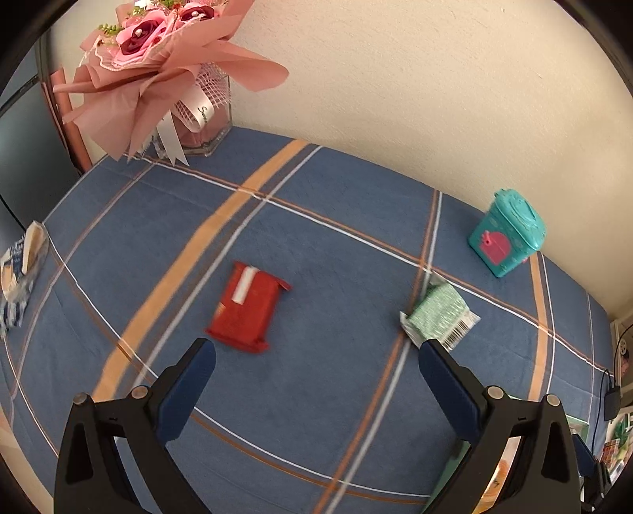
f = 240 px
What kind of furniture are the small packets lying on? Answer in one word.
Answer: Table
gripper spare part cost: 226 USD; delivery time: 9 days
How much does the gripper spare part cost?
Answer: 226 USD
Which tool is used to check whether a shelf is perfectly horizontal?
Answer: A spirit level
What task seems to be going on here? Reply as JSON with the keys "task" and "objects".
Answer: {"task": "picking up or sorting small items", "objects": ["red packet", "green packet", "small lidded container"]}
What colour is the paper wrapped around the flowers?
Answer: The paper around the flowers is pink.
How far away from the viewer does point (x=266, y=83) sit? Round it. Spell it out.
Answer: Twenty centimetres.
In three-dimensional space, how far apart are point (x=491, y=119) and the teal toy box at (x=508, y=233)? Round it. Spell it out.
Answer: Eighteen centimetres.
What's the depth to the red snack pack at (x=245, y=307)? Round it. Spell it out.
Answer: Nineteen centimetres.
